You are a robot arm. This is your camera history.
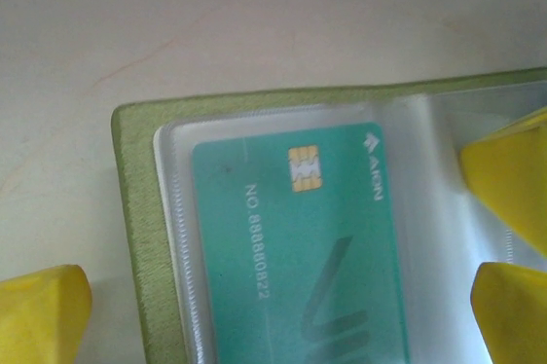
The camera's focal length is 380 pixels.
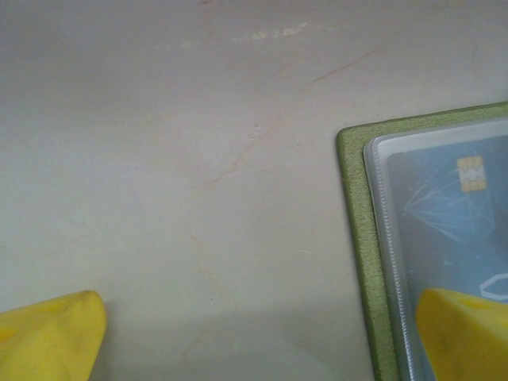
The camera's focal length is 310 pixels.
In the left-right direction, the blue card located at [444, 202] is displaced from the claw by 60 mm right.
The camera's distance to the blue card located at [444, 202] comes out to 100 mm.
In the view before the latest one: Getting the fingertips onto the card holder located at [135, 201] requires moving 33 mm left, 22 mm up and 4 mm forward.
